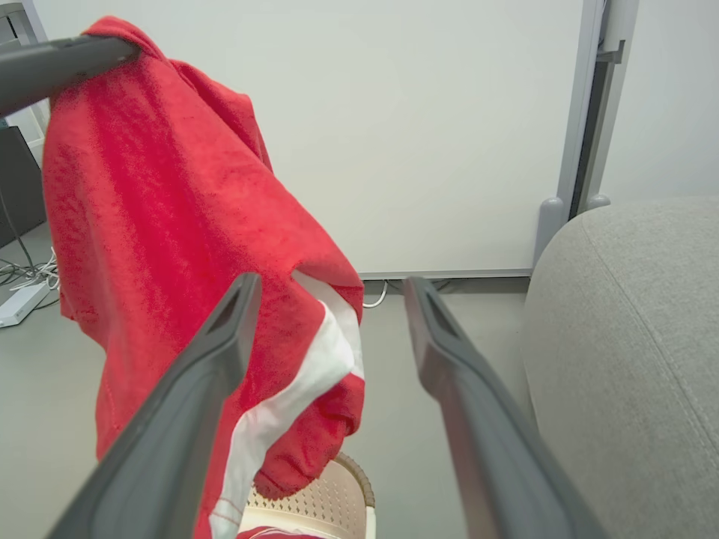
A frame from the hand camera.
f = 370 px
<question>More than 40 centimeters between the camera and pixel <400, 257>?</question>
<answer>Yes</answer>
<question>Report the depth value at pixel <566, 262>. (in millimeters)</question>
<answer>427 millimeters</answer>
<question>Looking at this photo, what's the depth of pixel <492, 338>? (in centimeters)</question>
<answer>76.5 centimeters</answer>
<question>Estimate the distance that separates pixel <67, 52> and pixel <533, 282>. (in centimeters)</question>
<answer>53.9 centimeters</answer>
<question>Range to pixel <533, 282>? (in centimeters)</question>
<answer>52.1 centimeters</answer>
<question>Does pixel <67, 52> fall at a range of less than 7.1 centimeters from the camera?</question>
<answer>No</answer>
